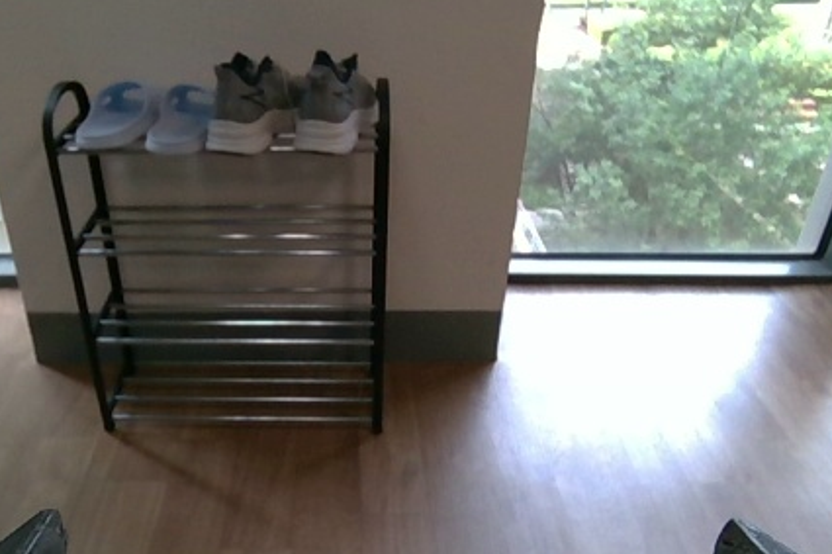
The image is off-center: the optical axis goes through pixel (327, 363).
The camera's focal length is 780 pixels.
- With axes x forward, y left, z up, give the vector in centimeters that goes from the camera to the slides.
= (116.9, 32.6, 36.9)
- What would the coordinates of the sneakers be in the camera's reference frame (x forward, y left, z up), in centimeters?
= (116.5, 6.4, 38.5)
